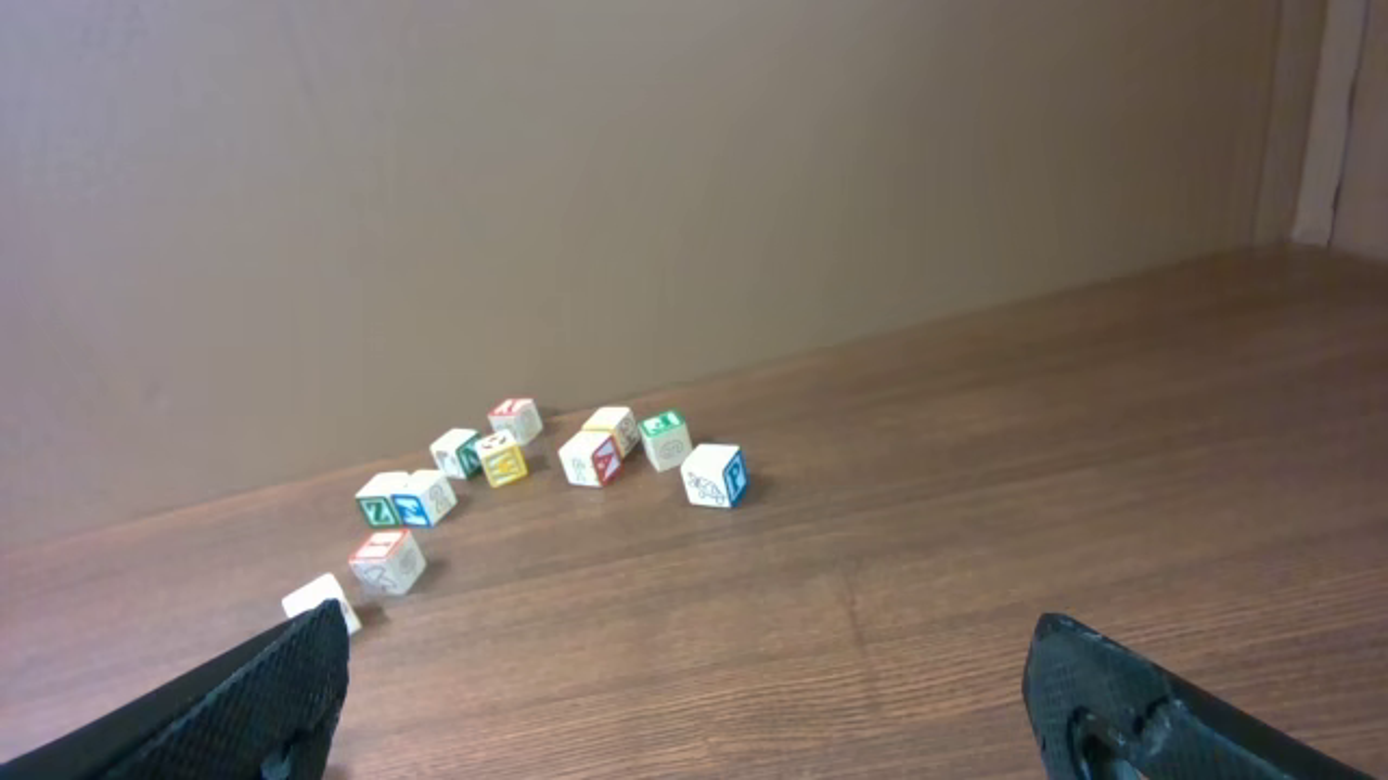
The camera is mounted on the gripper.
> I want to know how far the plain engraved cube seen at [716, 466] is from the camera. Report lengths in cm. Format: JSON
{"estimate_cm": 44.6}
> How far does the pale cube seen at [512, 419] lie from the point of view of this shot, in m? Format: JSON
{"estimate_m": 0.598}
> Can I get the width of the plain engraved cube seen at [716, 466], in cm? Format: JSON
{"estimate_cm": 4.2}
